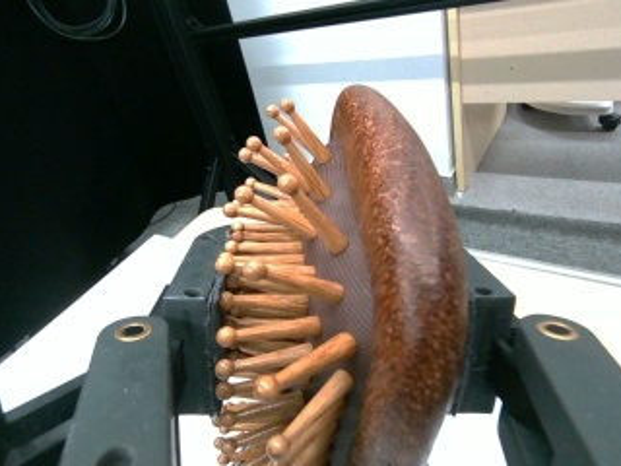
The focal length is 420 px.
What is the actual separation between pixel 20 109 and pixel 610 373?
1.392m

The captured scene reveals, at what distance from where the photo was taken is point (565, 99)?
3.839 feet

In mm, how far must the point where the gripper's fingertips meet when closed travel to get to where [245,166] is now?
1463

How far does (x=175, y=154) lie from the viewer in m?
1.569

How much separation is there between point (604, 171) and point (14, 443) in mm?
1694

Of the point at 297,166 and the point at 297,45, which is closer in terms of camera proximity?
the point at 297,166

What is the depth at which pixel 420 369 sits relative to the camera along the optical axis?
2.30 inches

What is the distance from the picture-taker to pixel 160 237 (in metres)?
0.540

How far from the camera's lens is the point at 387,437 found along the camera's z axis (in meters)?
0.062

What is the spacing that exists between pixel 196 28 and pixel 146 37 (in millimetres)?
179

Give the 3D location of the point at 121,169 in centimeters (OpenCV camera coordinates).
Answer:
(-65.3, -21.7, 141.0)

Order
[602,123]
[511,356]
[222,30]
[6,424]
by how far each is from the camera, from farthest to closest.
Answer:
1. [602,123]
2. [222,30]
3. [511,356]
4. [6,424]

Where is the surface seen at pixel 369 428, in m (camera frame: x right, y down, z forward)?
(0.009, 0.029, 0.063)

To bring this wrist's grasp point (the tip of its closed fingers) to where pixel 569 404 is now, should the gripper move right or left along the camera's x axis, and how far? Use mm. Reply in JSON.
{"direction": "right", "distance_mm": 33}

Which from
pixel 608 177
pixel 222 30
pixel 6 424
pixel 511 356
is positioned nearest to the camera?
pixel 6 424

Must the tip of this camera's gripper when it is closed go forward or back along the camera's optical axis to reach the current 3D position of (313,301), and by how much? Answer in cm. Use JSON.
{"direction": "back", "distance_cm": 2.4}

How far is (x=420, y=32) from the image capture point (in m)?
1.209

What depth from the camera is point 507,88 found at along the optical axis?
122.1 cm

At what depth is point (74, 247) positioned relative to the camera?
4.347ft

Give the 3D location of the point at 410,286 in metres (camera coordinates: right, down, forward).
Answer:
(0.014, 0.008, 0.061)

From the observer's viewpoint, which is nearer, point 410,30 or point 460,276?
point 460,276

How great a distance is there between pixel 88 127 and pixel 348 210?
4.667 feet

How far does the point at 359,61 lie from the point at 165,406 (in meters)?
1.427

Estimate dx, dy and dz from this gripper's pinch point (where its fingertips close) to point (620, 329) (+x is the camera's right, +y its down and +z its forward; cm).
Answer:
(22.3, 6.4, 20.8)

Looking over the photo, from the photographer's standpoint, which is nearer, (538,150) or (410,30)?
(410,30)

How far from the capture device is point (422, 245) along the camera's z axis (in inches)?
2.47

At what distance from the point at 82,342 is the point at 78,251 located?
3.509ft
